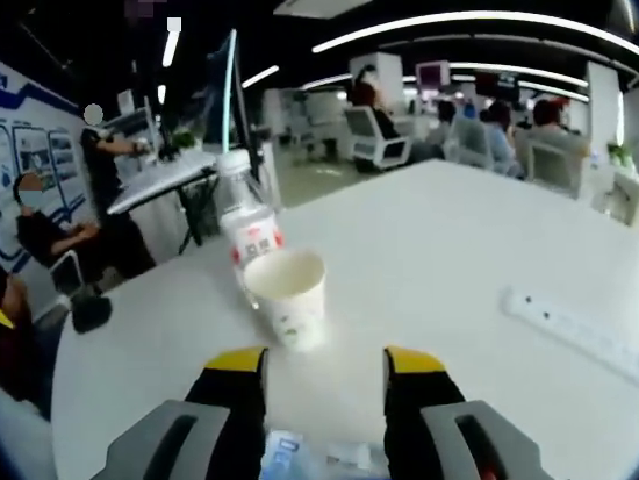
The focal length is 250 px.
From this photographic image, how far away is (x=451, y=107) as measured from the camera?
6.557ft

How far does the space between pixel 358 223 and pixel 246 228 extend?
26.5cm

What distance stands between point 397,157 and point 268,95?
10.404ft

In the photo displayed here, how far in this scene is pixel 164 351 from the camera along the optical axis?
23.1 cm

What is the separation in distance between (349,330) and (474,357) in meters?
0.135

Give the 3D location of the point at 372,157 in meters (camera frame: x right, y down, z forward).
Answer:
(0.472, -0.740, 2.089)

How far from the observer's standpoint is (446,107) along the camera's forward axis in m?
2.044

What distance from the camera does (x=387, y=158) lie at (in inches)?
80.55

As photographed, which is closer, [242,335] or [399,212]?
[242,335]

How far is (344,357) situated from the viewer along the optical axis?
0.216 metres

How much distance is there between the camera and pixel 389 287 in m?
0.293

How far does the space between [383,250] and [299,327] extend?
8.13 inches

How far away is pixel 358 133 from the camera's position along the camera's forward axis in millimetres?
2133

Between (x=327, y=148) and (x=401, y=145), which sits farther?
(x=327, y=148)

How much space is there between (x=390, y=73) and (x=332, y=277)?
5.408 metres

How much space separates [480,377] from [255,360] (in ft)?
0.668

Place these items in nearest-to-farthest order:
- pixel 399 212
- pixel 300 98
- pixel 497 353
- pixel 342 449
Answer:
pixel 342 449 < pixel 497 353 < pixel 399 212 < pixel 300 98

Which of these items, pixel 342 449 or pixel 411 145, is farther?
pixel 411 145

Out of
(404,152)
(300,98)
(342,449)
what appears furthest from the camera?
(300,98)

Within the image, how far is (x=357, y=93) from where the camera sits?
1971 mm

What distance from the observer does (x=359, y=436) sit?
0.144 meters

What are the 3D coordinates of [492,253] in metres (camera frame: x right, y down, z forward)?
(0.267, 0.021, 0.314)

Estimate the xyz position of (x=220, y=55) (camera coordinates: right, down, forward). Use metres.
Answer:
(-0.204, -0.378, 0.369)
